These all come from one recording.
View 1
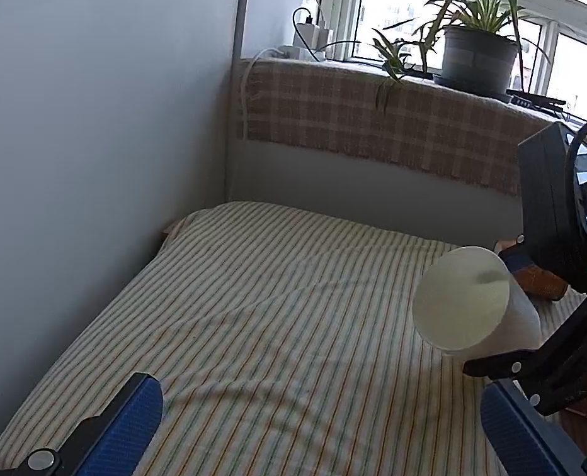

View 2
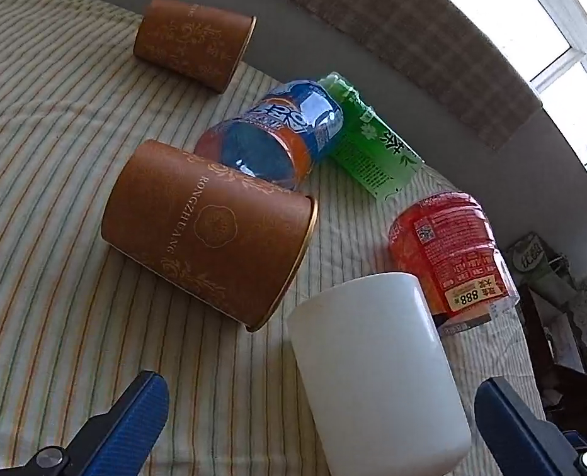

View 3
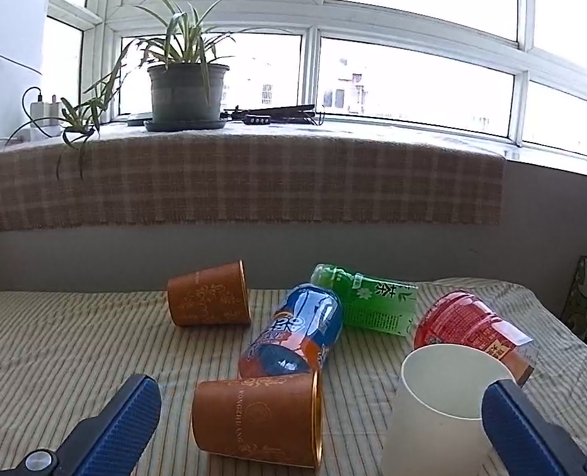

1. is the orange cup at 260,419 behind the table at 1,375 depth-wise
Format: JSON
{"answer": false}
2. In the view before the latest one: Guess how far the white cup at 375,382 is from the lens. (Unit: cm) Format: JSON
{"answer_cm": 14.5}
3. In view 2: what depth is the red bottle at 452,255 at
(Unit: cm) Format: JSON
{"answer_cm": 25.4}
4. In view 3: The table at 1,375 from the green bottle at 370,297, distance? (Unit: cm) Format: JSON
{"answer_cm": 39.8}
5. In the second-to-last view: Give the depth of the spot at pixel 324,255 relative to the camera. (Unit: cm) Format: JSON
{"answer_cm": 26.6}
